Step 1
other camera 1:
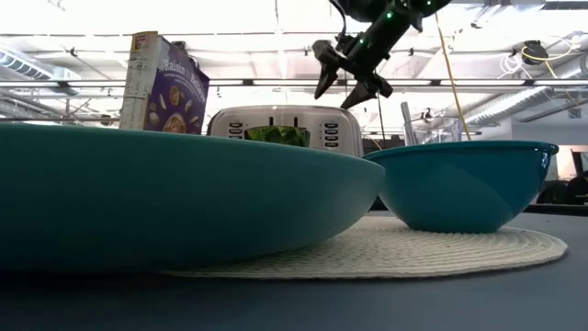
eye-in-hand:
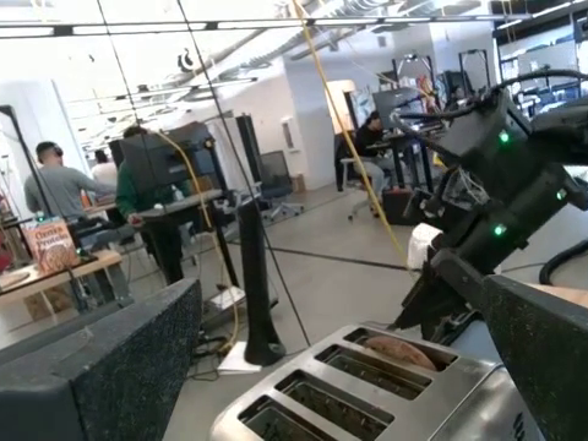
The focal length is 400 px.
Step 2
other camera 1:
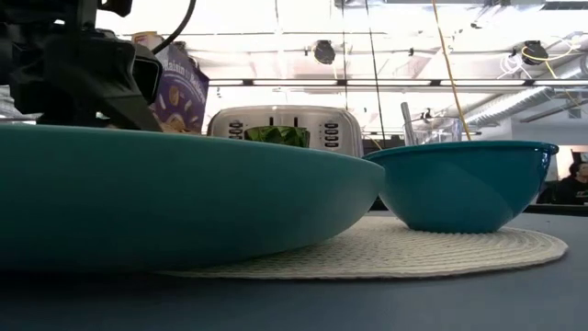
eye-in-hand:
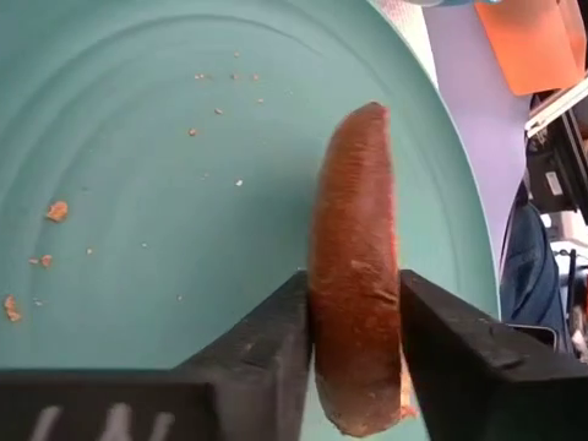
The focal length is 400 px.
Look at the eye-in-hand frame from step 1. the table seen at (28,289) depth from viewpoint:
2.00m
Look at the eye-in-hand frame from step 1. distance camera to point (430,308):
0.37m
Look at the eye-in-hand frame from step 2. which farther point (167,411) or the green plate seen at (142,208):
the green plate seen at (142,208)
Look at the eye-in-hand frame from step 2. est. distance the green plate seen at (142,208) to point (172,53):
0.05m
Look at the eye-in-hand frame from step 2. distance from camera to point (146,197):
0.13m
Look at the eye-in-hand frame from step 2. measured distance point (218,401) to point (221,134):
0.12m
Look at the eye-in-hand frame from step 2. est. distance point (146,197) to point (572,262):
3.42m
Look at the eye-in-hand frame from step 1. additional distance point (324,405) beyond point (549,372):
0.32m
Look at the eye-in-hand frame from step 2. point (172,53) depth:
0.13m
